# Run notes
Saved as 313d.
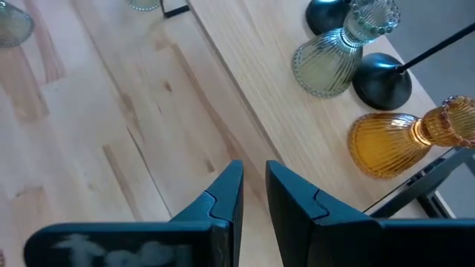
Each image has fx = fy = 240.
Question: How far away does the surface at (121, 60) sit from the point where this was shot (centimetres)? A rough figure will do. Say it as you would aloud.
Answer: Thirty-nine centimetres.

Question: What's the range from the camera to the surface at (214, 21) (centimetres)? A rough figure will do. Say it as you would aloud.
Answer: Twenty-six centimetres.

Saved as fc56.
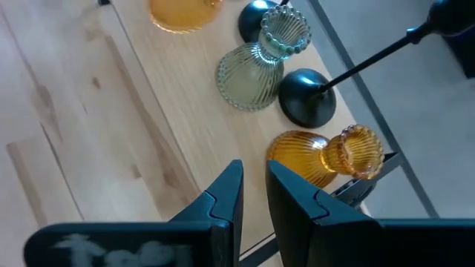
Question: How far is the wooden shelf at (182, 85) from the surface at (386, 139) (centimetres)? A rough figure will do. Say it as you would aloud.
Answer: One hundred seventy centimetres.

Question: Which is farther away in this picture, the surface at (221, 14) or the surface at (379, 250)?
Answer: The surface at (221, 14).

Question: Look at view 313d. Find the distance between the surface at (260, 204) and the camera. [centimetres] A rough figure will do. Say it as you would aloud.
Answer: Thirty-six centimetres.

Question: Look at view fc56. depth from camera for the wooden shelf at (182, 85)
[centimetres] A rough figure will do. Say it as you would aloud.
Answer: Twenty-three centimetres.

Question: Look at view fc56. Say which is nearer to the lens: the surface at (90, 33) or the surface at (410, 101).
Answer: The surface at (90, 33).

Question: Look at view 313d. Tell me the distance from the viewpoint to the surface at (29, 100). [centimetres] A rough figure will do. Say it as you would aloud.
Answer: Thirty-six centimetres.

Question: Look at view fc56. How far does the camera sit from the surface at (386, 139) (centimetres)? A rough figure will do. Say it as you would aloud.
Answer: One hundred fifty-seven centimetres.

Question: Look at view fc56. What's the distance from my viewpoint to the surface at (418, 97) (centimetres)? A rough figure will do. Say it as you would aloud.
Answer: One hundred seventy-four centimetres.

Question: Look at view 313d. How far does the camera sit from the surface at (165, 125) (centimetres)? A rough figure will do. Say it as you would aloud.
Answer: Thirty-seven centimetres.

